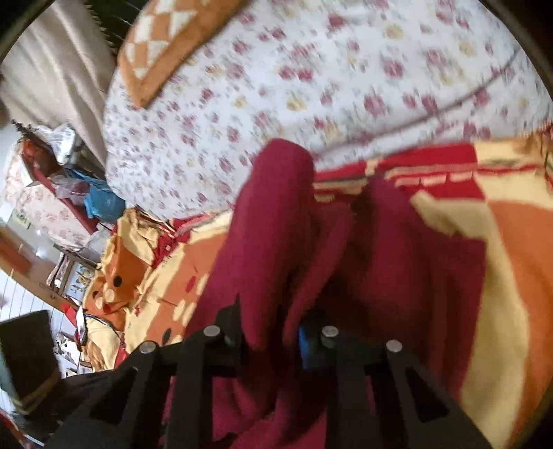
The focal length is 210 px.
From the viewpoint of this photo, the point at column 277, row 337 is 0.092 m away.
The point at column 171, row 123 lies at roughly 0.392 m from the camera.
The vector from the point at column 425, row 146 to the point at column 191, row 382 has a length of 0.293 m.
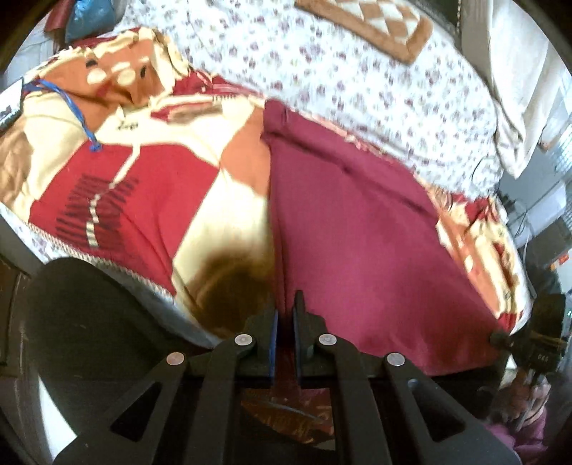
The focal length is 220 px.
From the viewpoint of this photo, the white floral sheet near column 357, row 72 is 0.469 m away.
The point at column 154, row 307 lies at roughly 0.179 m from the camera.
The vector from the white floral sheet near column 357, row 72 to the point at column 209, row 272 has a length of 0.638 m.
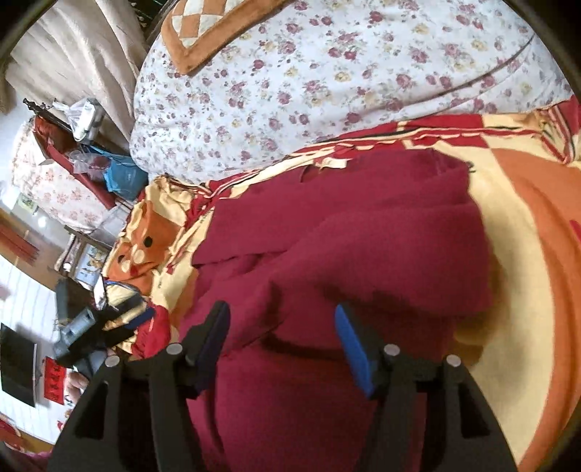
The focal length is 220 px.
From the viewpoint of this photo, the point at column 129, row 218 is 0.669 m away.
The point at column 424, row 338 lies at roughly 0.117 m from the camera.
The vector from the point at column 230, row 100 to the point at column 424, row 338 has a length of 0.546 m.
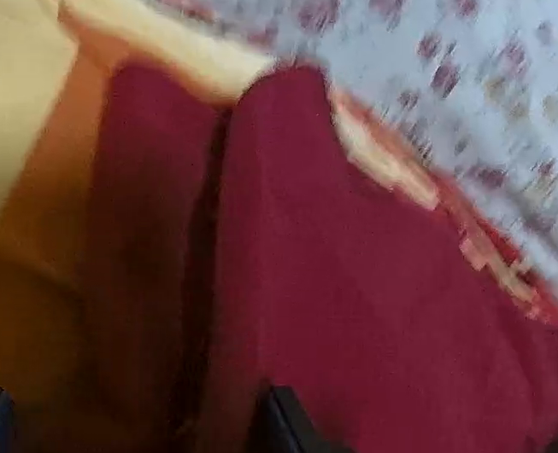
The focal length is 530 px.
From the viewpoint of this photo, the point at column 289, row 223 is 0.163 m away.
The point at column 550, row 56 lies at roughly 0.360 m from the camera.
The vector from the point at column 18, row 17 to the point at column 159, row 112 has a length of 0.073 m.
